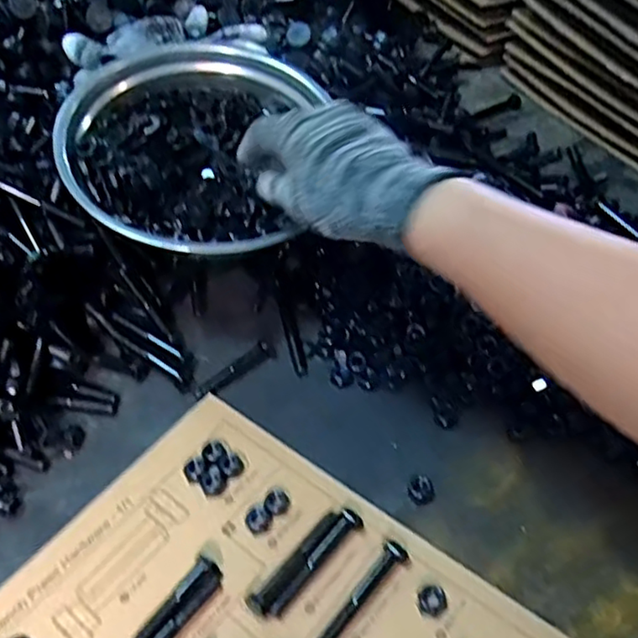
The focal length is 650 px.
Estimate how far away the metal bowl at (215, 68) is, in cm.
52.2
